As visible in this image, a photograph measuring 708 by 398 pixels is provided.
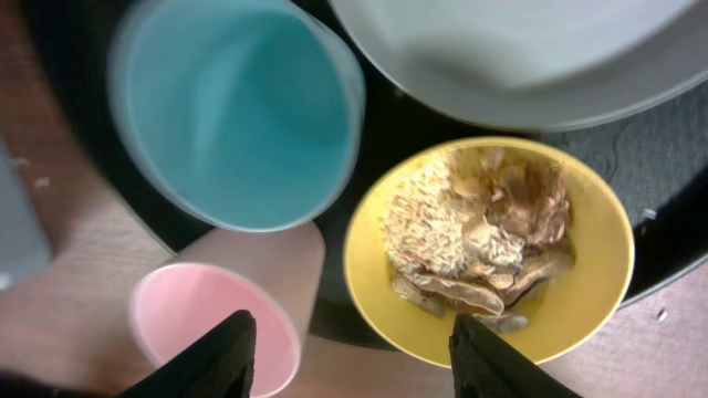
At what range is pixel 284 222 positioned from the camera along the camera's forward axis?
124 millimetres

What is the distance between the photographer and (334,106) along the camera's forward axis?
0.602 ft

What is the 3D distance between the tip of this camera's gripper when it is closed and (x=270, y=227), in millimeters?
47

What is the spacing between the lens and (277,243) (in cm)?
17.6

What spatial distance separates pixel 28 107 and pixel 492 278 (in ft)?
0.989

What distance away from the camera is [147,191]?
0.223 metres

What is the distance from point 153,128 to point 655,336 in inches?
11.16

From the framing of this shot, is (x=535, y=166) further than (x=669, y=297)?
No

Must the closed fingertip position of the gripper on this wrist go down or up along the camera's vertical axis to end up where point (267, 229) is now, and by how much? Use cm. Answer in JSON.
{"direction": "up", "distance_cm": 2.4}

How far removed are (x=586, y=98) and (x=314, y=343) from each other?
0.751 feet

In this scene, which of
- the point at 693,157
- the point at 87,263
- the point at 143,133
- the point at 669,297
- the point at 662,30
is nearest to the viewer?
the point at 143,133

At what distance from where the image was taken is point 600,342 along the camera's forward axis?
0.220 meters

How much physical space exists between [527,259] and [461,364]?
0.117 m

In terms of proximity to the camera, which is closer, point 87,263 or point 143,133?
point 143,133

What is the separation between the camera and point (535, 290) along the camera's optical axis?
19.1cm

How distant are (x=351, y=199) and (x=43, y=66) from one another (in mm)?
180

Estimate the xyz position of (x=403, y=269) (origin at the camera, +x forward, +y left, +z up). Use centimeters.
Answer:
(20.6, -3.0, -4.1)

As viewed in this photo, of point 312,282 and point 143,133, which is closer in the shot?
point 143,133

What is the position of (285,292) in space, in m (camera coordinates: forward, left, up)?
(0.152, 0.027, -0.040)

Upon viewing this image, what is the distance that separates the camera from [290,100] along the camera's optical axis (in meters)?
0.184

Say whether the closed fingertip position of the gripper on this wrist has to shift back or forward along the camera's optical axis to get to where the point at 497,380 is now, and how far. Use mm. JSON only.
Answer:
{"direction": "back", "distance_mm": 29}

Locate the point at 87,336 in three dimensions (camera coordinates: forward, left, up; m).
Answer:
(0.319, 0.236, -0.124)

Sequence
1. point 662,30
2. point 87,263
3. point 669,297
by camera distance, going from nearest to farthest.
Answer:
point 662,30 → point 669,297 → point 87,263

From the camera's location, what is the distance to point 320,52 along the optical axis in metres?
0.174

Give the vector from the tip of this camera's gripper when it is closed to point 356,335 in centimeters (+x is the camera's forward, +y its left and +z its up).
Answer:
(14.3, -0.4, -5.7)

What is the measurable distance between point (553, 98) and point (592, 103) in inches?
0.58

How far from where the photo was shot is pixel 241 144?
15.4 cm
